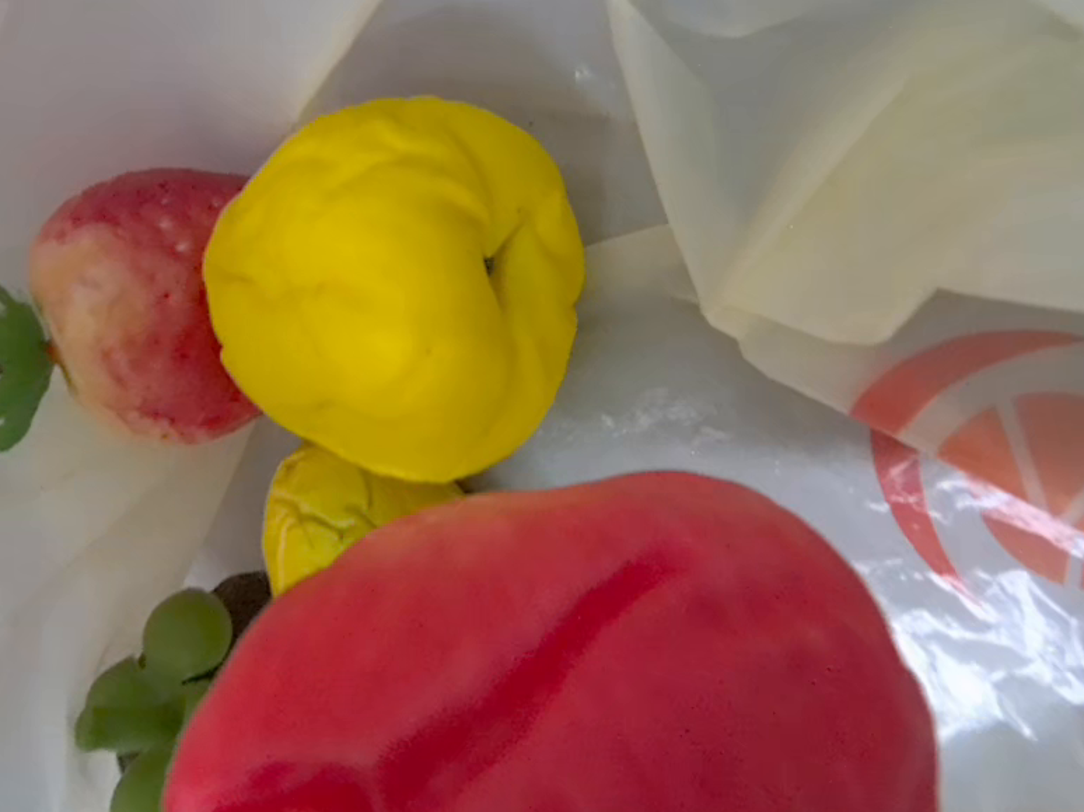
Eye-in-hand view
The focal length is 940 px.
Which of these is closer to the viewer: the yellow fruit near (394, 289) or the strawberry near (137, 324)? the yellow fruit
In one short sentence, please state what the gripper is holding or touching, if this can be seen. No gripper is visible in the photo, so nothing can be seen being held or touched by one.
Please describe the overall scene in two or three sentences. Several objects resembling fruit and vegetables lie on or in a translucent plastic bag with a reddish-orange printed design. A large red object occupies the foreground, with a round yellow object and a smaller red, strawberry-like object above it. Part of another yellow object and a cluster of green, grape-like spheres can be seen beside the large red object.
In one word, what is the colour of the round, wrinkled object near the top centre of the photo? Yellow
